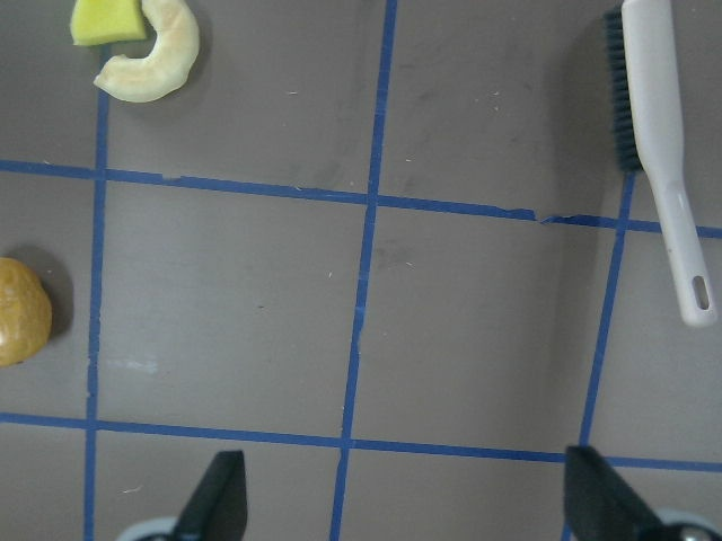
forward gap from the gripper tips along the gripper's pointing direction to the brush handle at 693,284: 27.1 centimetres
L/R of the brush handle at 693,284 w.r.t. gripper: right
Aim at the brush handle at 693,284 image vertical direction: up
